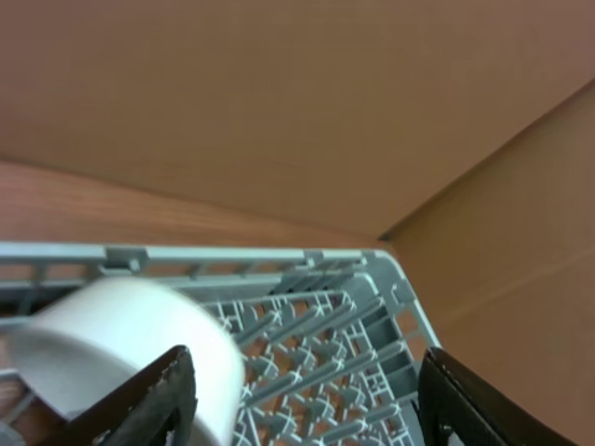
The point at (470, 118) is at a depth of 497mm.
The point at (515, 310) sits 568mm from the camera.
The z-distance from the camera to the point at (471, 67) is 426mm.
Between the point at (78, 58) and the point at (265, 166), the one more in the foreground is the point at (78, 58).
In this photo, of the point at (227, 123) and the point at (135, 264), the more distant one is the point at (227, 123).
